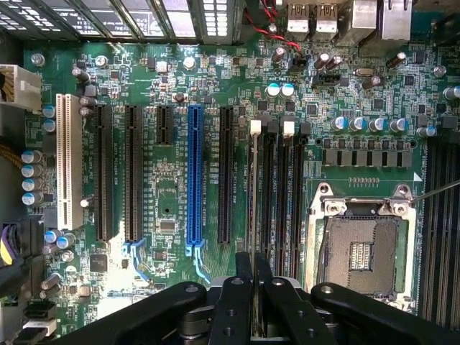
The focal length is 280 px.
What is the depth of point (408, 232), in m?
0.196
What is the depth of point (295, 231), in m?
0.193
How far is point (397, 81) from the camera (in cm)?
19.1
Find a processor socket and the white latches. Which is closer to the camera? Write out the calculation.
Processor socket: at (359, 251), depth ≈ 19.5 cm
White latches: at (256, 128), depth ≈ 17.1 cm
Comparison: 17.1 < 19.5
Closer: white latches
